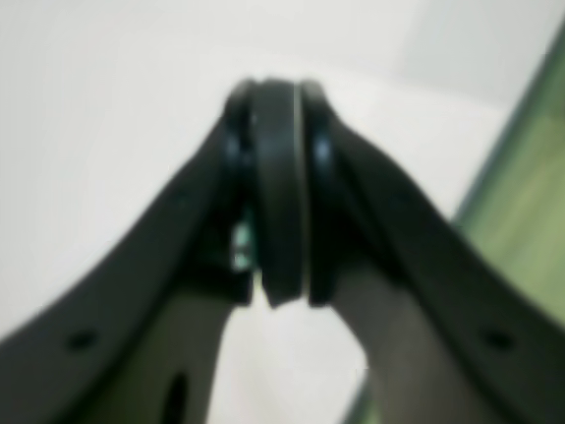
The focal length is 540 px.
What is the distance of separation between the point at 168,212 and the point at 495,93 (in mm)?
285

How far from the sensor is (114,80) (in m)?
0.19

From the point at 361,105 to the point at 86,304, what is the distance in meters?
0.21

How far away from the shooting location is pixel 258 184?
3.71 inches

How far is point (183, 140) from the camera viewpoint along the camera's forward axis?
0.21m

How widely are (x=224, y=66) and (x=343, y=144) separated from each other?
129 millimetres

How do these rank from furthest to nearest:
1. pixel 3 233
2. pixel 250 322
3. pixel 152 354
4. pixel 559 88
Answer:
pixel 559 88 > pixel 250 322 > pixel 3 233 > pixel 152 354

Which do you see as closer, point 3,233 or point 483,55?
point 3,233

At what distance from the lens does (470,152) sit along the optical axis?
31.7 centimetres

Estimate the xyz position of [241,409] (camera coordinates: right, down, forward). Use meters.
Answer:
(-0.020, 0.094, 0.271)

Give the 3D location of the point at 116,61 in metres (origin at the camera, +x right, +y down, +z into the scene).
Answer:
(-0.059, -0.053, 0.187)

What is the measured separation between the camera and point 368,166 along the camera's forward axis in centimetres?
9.0

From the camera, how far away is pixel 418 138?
0.29 meters

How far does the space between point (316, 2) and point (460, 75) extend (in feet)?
0.36

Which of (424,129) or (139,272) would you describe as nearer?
(139,272)

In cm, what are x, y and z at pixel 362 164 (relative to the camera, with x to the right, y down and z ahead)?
(1.3, -0.8, 9.0)

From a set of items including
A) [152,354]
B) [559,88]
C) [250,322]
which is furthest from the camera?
[559,88]

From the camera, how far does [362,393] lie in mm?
321

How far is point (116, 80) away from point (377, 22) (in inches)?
5.04

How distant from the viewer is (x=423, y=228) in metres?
0.08

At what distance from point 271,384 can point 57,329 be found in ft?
0.75

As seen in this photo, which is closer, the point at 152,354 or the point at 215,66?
the point at 152,354

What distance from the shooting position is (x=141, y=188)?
207mm
